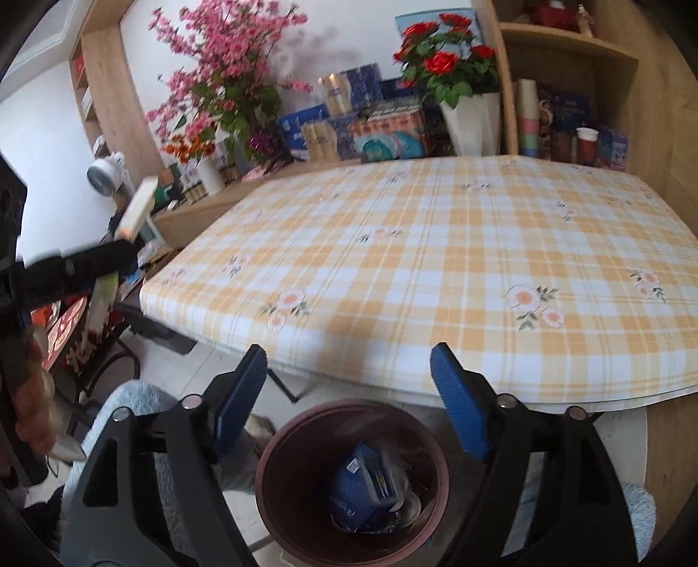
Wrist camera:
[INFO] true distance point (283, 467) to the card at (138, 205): 40.0 centimeters
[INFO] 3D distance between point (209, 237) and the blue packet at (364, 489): 65.8 centimeters
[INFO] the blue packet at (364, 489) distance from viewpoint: 38.9 centimeters
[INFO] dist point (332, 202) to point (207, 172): 97.5 centimeters
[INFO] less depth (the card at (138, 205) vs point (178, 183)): the card at (138, 205)
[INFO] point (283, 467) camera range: 33.3 centimeters
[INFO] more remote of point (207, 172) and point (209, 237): point (207, 172)
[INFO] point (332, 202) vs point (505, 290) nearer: point (505, 290)
